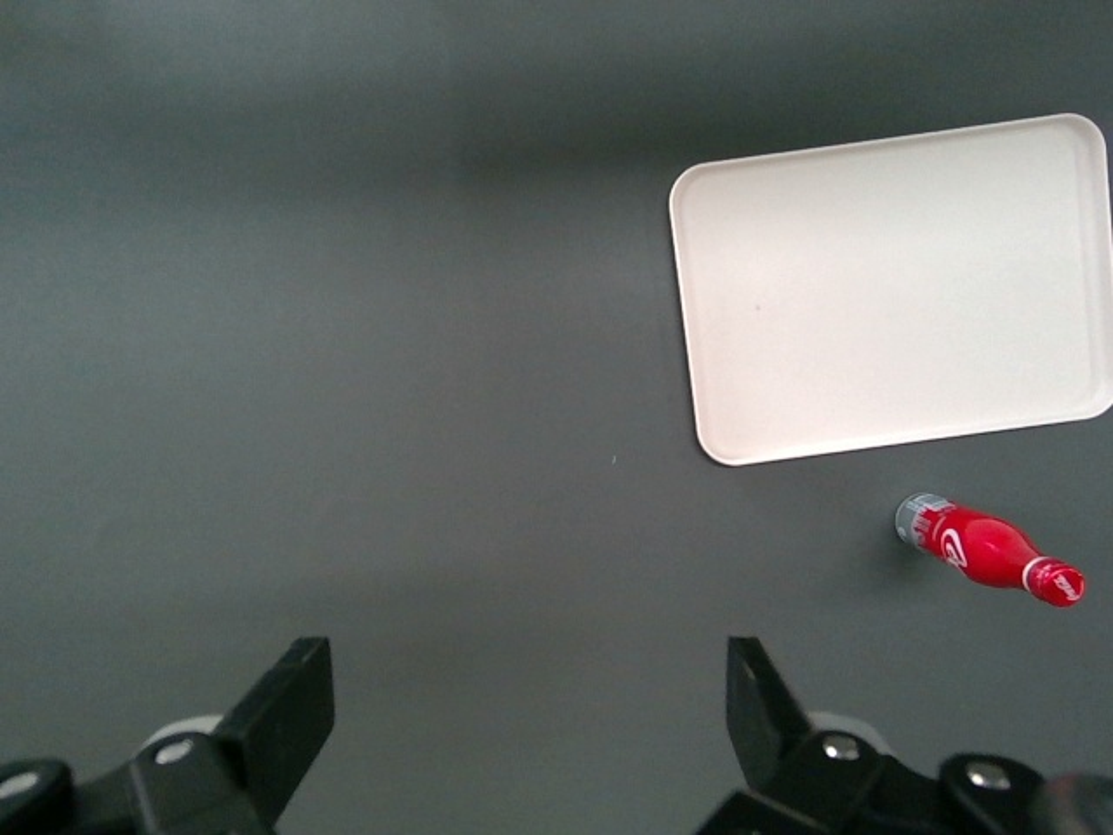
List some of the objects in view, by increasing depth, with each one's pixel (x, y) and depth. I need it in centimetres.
1. red bottle: [988, 550], 48.1 cm
2. white rectangular tray: [880, 293], 59.4 cm

